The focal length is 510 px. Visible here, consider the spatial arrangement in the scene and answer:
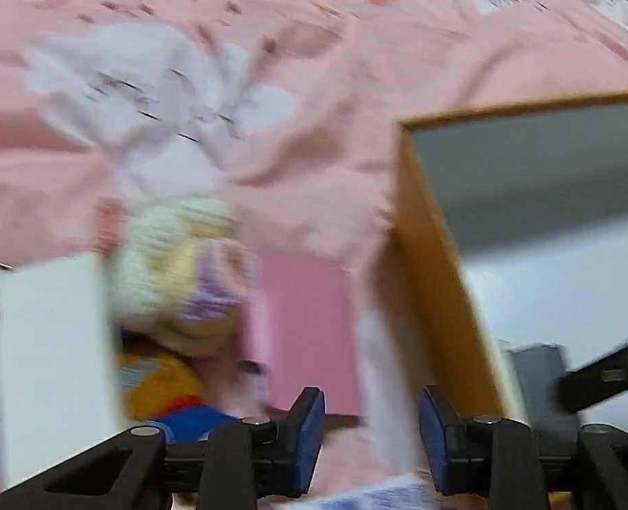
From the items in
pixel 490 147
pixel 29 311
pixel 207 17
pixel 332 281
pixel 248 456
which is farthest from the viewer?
pixel 207 17

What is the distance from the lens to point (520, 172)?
34.7 centimetres

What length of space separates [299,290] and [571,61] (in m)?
0.36

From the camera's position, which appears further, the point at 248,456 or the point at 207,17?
the point at 207,17

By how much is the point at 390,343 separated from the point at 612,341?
16.8 cm

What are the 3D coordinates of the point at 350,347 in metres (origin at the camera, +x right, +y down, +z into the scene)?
(0.023, 0.060, 0.328)

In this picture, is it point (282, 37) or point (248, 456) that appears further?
point (282, 37)

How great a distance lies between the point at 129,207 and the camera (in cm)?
26.5

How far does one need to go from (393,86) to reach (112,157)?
23.2cm

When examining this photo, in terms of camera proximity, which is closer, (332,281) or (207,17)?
(332,281)

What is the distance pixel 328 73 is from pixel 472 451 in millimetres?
374

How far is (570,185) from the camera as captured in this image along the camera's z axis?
0.38 m

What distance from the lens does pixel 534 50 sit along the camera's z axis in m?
0.44

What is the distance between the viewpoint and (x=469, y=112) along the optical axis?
0.28 meters

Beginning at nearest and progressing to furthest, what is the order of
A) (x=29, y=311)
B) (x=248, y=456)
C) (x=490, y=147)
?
(x=248, y=456) < (x=29, y=311) < (x=490, y=147)

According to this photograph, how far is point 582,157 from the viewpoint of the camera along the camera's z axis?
1.131 ft

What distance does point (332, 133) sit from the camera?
15.23 inches

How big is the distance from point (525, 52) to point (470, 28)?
5.7cm

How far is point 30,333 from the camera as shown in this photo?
215 mm

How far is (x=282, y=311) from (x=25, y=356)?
16.4 cm

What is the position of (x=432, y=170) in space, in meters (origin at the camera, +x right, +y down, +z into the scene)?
(0.076, -0.056, 0.323)

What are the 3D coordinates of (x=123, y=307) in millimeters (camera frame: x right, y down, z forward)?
(-94, 25, 237)

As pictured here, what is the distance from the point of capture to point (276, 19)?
0.42 meters
